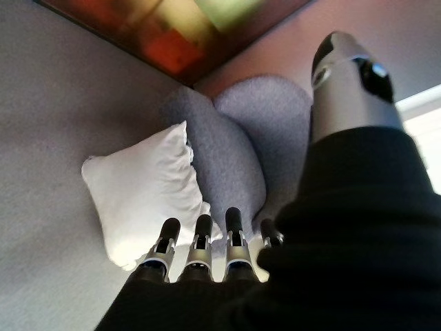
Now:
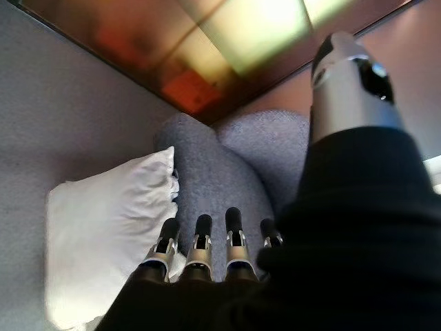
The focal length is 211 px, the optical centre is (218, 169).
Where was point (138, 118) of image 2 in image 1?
[129, 87]
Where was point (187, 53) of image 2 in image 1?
[167, 12]
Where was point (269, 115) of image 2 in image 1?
[257, 81]
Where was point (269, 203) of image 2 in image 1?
[256, 156]
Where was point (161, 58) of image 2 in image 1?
[140, 19]
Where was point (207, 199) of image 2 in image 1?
[216, 161]
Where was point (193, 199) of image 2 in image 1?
[206, 162]
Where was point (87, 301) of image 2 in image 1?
[144, 242]
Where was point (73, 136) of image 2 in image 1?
[81, 114]
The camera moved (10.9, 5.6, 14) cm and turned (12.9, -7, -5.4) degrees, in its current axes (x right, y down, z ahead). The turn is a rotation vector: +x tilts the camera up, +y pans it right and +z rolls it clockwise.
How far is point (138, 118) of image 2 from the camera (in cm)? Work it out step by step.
In image 1: (129, 87)
Lens distortion: small
With the camera's turn undone = (129, 87) rotated by (-12.9, 7, 5.4) degrees = (167, 134)
Parallax in x = 167 − 138 = 29 px
Pixels from centre = 167 − 218 = -51 px
Depth = (focal length × move right − pixels from centre × move ahead) ÷ parallax = (211 × 10.9 − (-51) × 14) ÷ 29 = (2299.9 − (-714)) ÷ 29 = 3013.9 ÷ 29 = 103.9 cm
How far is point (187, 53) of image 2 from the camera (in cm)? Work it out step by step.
In image 1: (167, 12)
Lens distortion: small
With the camera's turn undone = (167, 12) rotated by (-12.9, 7, 5.4) degrees = (209, 76)
Parallax in y = 76 − 53 = 23 px
Pixels from centre = 76 − 169 = -93 px
Depth = (focal length × move down − pixels from centre × move ahead) ÷ parallax = (211 × 5.6 − (-93) × 14) ÷ 23 = (1181.6 − (-1302)) ÷ 23 = 2483.6 ÷ 23 = 108.0 cm
